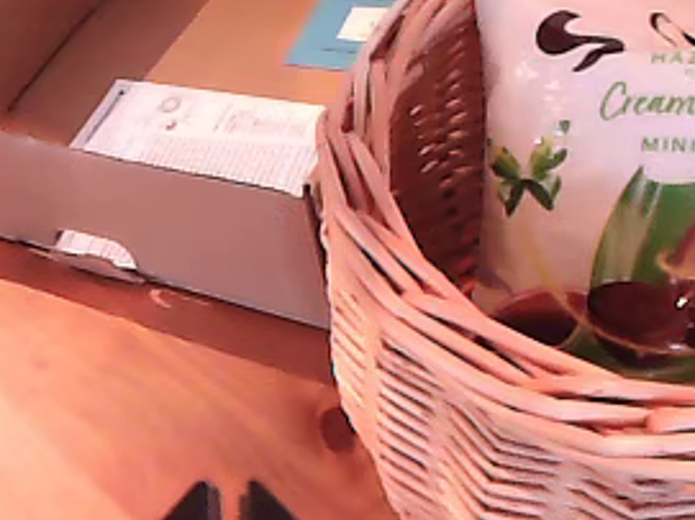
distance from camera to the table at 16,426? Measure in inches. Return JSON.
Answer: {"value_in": 14.8}
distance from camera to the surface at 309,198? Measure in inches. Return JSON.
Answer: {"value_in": 13.1}
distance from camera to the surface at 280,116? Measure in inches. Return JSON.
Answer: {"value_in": 18.0}
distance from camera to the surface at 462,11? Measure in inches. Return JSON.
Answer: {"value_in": 11.8}
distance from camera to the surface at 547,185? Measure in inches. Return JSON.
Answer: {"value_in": 10.6}
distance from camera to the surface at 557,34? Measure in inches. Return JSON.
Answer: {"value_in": 10.6}
